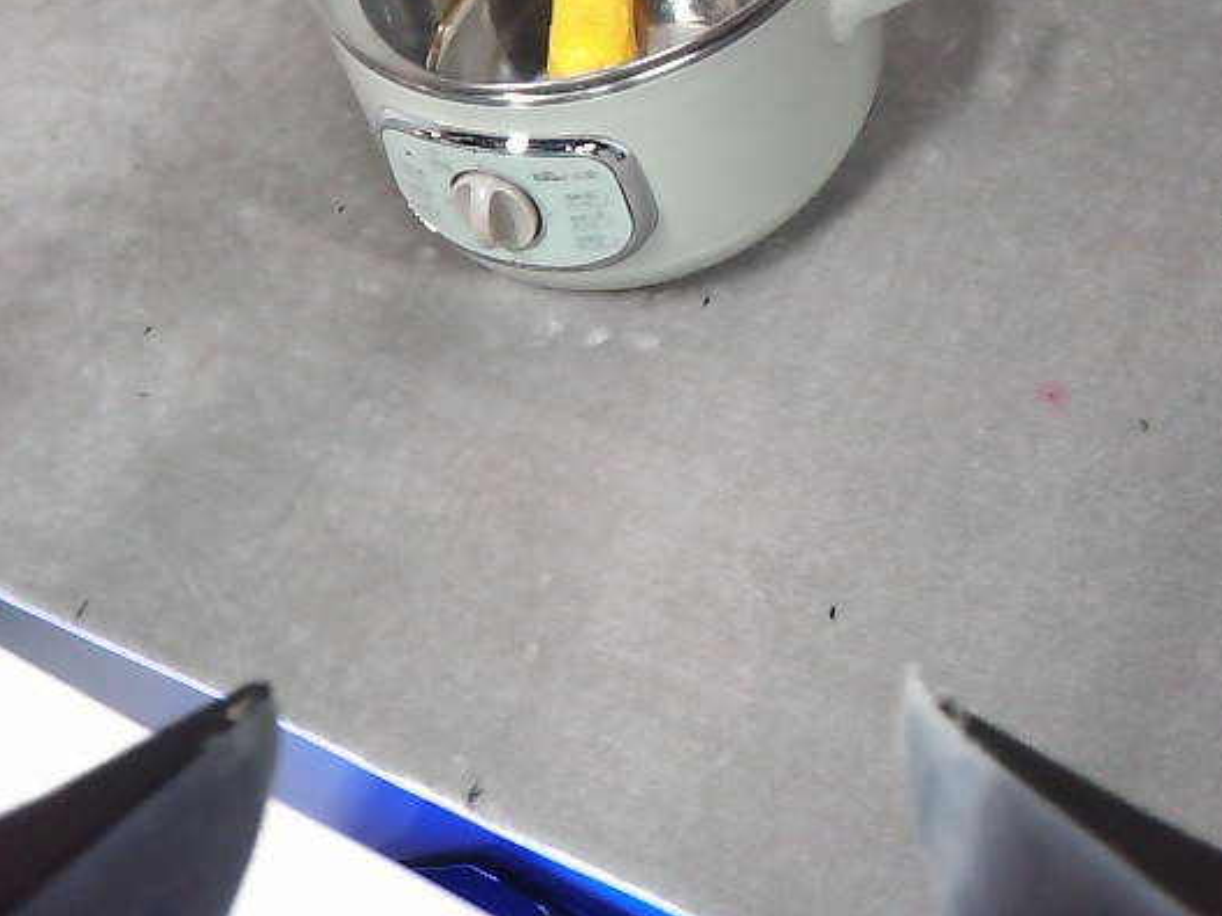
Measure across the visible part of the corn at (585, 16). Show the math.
True span ≈ 3.7 cm
Edge pixels: (553, 16), (634, 16)
Span in the image = 634 − 553 = 81 px
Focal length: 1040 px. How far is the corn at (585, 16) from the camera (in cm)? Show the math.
Distance from the camera = focal length × true span ÷ span in the image = 1040 × 3.7 ÷ 81 = 47.5 cm
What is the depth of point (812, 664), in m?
0.411
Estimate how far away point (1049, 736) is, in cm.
38.3
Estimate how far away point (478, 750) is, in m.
0.423
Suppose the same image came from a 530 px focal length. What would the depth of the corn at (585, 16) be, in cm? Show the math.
Distance from the camera = focal length × true span ÷ span in the image = 530 × 3.7 ÷ 81 = 24.2 cm
